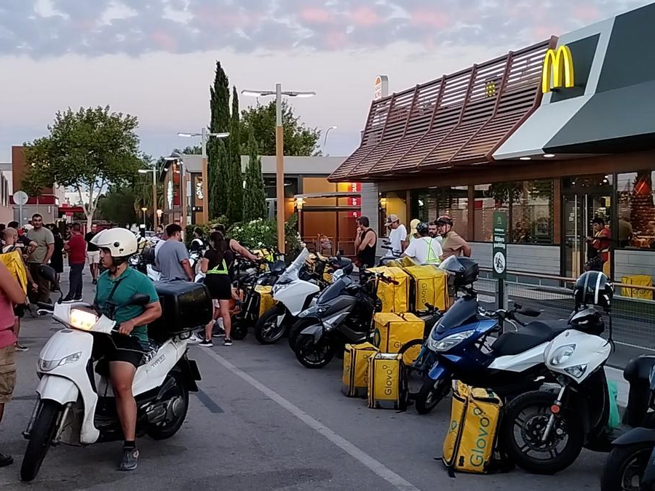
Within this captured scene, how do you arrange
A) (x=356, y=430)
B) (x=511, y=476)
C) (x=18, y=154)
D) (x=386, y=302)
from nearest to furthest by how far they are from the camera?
(x=511, y=476), (x=356, y=430), (x=386, y=302), (x=18, y=154)

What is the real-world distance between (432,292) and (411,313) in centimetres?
43

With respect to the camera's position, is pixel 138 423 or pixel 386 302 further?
pixel 386 302

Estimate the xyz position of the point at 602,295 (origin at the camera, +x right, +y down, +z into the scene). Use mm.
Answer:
(2184, 399, 6668)

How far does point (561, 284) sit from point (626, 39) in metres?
7.80

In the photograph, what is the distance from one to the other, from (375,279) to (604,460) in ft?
13.8

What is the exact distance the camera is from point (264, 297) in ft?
42.3

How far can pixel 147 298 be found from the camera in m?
5.94

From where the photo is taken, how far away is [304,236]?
129ft

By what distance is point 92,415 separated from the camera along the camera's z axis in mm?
5816

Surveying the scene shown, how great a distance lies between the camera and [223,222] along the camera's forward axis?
3333 centimetres

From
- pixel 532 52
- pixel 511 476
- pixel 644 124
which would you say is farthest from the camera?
pixel 532 52

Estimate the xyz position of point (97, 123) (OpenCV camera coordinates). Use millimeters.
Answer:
(-13840, -7349, 49261)

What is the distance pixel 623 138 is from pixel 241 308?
23.6ft

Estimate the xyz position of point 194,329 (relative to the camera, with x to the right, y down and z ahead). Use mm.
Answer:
(-1097, 691, 6801)

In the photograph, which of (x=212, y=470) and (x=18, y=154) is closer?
(x=212, y=470)

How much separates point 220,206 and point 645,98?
2362 cm

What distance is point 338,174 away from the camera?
2664 cm

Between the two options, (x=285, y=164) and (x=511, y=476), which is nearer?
(x=511, y=476)

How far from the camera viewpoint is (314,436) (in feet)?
23.9

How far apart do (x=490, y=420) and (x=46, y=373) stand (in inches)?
126

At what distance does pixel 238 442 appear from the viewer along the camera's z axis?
7.07m

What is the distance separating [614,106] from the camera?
51.2ft
